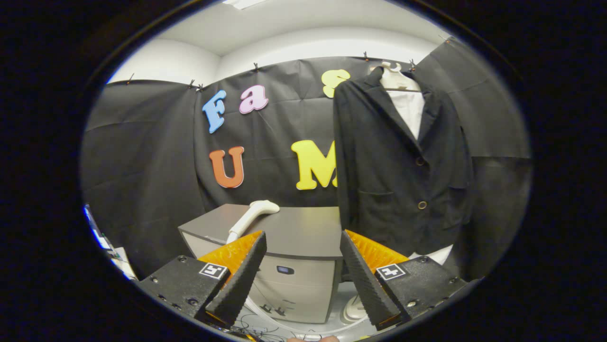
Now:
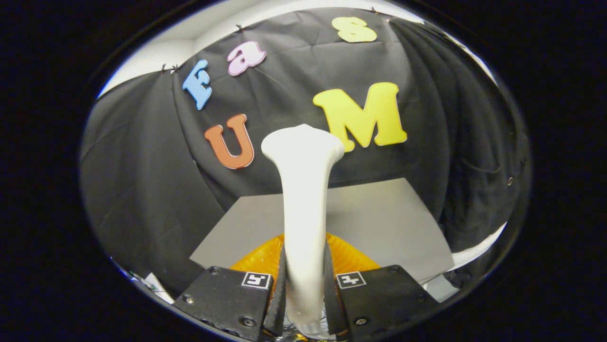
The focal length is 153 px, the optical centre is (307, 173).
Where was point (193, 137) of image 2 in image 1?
[200, 153]
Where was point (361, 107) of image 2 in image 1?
[325, 156]
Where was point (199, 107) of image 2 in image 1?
[211, 131]
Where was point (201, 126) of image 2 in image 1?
[208, 146]
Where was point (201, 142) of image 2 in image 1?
[205, 160]
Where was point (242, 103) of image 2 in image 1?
[243, 138]
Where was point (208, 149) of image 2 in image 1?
[209, 166]
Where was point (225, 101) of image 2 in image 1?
[231, 132]
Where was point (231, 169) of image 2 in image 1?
[223, 187]
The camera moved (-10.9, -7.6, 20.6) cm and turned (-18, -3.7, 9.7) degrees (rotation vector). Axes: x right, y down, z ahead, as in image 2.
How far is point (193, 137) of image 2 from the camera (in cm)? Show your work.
In image 1: (200, 153)
Lens distortion: too large to triangulate
Depth ~ 64.3 cm
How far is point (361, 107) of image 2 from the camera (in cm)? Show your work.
In image 1: (325, 156)
Lens distortion: too large to triangulate
Depth ~ 53.5 cm
